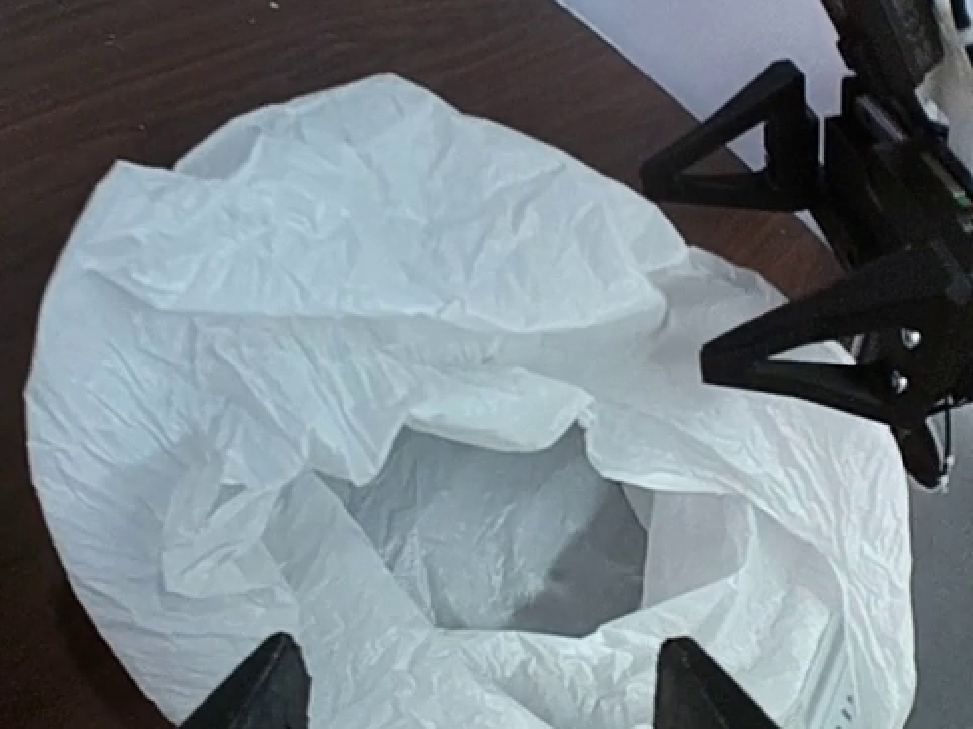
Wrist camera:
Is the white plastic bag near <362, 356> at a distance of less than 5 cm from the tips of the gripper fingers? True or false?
false
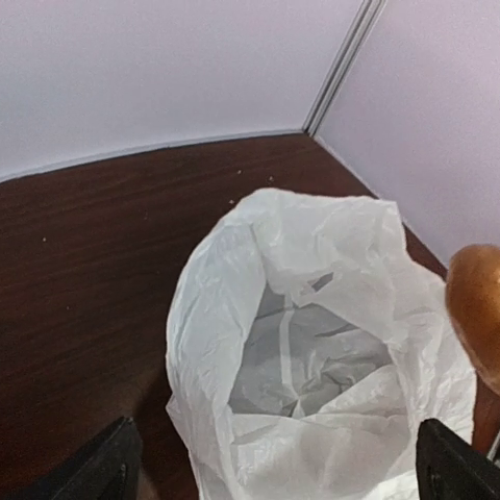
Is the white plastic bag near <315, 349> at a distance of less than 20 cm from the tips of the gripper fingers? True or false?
false
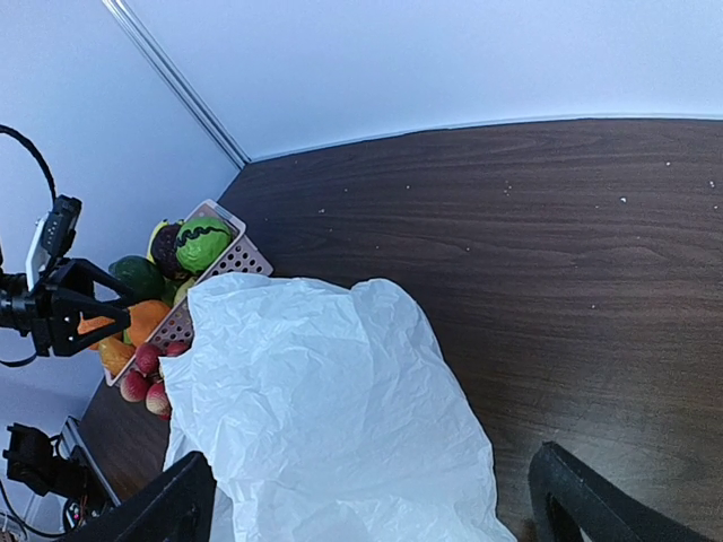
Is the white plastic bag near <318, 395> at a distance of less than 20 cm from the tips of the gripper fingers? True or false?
true
